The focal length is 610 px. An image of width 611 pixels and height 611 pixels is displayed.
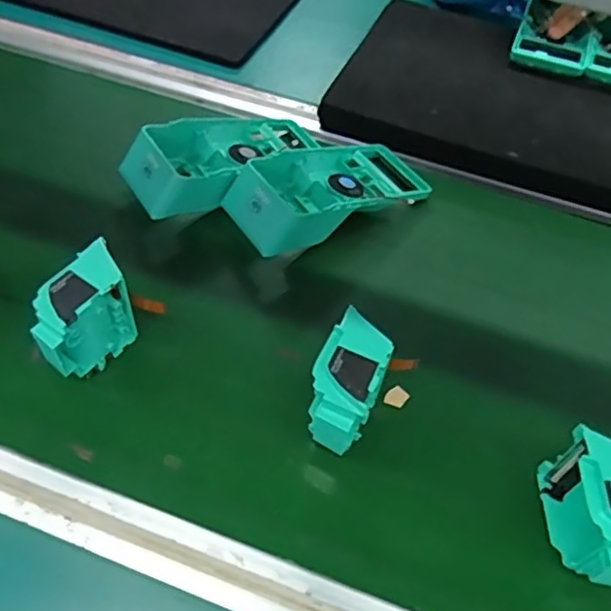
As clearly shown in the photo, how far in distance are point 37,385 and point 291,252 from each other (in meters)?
0.227

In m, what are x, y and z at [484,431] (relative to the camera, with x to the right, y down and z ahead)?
(0.130, 0.091, 0.445)

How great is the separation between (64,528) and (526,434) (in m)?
0.320

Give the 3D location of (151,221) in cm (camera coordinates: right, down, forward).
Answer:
(-13.5, -7.4, 54.0)

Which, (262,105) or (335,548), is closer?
(335,548)

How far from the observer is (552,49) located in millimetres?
692

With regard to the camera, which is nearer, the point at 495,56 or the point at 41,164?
the point at 41,164

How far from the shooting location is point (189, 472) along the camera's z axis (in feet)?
1.352

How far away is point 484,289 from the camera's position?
537 millimetres

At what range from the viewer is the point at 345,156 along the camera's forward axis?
1.930 ft

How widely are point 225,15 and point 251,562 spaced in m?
0.624

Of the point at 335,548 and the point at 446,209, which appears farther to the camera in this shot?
the point at 446,209

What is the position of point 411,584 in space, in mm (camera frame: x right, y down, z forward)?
(66, 174, 381)

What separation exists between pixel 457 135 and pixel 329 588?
1.450 ft

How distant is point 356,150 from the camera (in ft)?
1.963

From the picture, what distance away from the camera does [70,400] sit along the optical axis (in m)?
0.439

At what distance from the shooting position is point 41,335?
406 mm

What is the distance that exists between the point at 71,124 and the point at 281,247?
0.297 meters

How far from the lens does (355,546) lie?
0.392 metres

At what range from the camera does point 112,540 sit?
1.241 ft

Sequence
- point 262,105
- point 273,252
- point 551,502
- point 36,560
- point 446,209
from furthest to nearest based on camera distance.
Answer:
1. point 262,105
2. point 446,209
3. point 273,252
4. point 551,502
5. point 36,560

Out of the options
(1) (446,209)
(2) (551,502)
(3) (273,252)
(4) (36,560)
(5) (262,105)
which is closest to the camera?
(4) (36,560)

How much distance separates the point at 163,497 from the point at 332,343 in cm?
15.2
